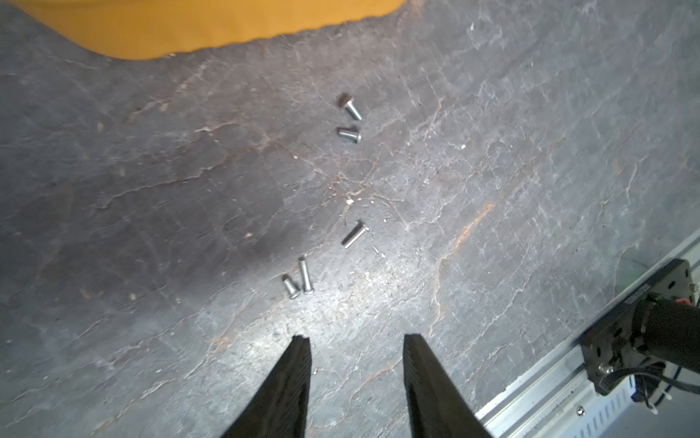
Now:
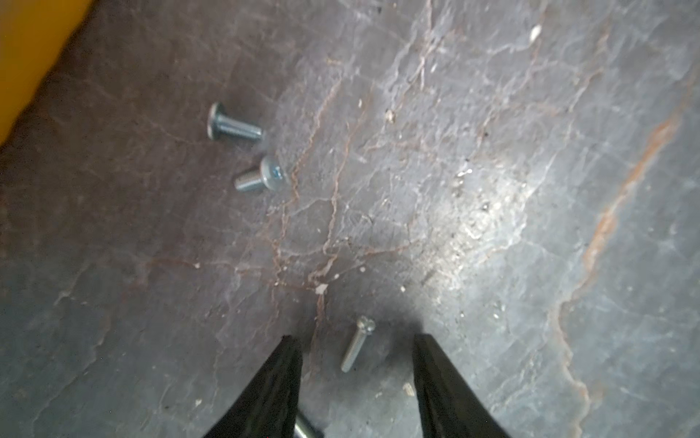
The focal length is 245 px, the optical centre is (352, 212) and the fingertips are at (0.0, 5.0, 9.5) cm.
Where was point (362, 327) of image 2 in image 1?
[365, 228]
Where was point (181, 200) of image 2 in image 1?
[306, 122]
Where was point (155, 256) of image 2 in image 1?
[276, 140]
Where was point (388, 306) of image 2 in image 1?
[375, 226]
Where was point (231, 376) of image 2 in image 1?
[279, 227]
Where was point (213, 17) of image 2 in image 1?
[361, 64]
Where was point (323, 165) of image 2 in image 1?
[376, 147]
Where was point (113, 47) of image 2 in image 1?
[313, 43]
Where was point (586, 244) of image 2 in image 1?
[457, 236]
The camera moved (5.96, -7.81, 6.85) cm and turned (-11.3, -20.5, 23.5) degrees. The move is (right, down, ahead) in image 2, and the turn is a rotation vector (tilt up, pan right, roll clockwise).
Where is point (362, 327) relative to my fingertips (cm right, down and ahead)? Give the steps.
In image 1: (365, 228)
Lens distortion: small
Corrected for the turn = (365, 228) rotated by (11.3, 20.5, -23.5) degrees = (453, 153)
Disparity in y = 153 - 327 = -174 px
Pixels from centre = 153 - 212 = -59 px
Depth = (focal length · move down - pixels from centre · move ahead) / disparity = (245 · (-7.81) - (-59) · 6.85) / (-174) = (-1913.45 - (-404.15)) / (-174) = -1509.3 / (-174) = 8.7 cm
Right of the camera ≈ 0.4 cm
Down from the camera ≈ 3.8 cm
From the fingertips = (right, down, depth) - fingertips = (0.4, 3.8, 8.7) - (0.0, 5.0, 9.5) = (0.4, -1.2, -0.8) cm
Between the fingers? maybe
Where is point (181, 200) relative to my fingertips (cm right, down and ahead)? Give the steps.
In image 1: (306, 122)
Lens distortion: small
Corrected for the turn = (306, 122) rotated by (11.3, 20.5, -23.5) degrees = (348, 77)
Disparity in x = 348 - 181 = 167 px
Pixels from centre = 348 - 352 = -4 px
Depth = (focal length · move right - pixels from centre · move ahead) / disparity = (245 · 5.96 - (-4) · 6.85) / 167 = (1460.2 - (-27.4)) / 167 = 1487.6 / 167 = 8.9 cm
Right of the camera = (x - centre x) · depth / focal length = (181 - 352) · 8.9 / 245 = -6.2 cm
Down from the camera = (y - centre y) · depth / focal length = (200 - 212) · 8.9 / 245 = -0.4 cm
From the fingertips = (right, down, depth) - fingertips = (-6.2, -0.4, 8.9) - (0.0, 5.0, 9.5) = (-6.2, -5.4, -0.6) cm
Between the fingers? no
